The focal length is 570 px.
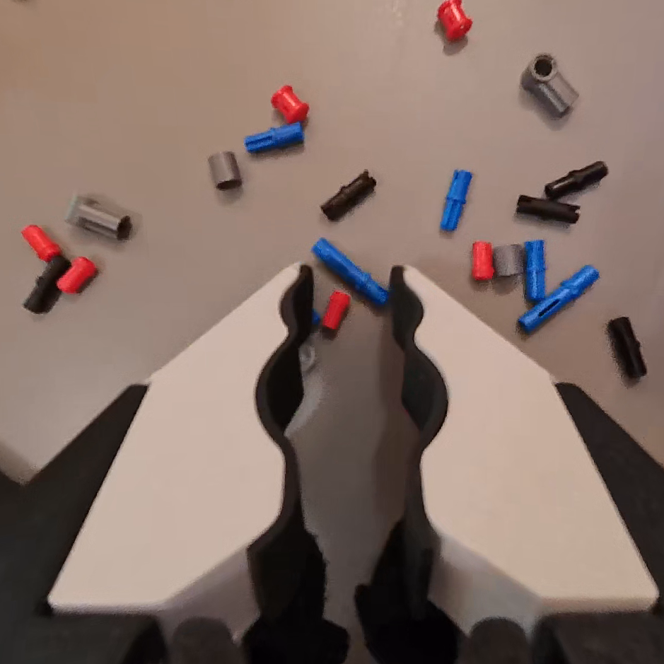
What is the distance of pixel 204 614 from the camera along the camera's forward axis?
0.066 m

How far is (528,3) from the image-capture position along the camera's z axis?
0.154 m

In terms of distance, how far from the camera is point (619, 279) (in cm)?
15.1

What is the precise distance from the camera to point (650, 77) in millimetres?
152

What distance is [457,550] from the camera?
6.8cm

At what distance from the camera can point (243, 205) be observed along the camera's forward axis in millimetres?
156

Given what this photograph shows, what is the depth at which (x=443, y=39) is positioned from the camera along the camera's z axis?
0.155 metres

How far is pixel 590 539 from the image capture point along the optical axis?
6.8 cm

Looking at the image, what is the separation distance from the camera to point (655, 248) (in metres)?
0.151
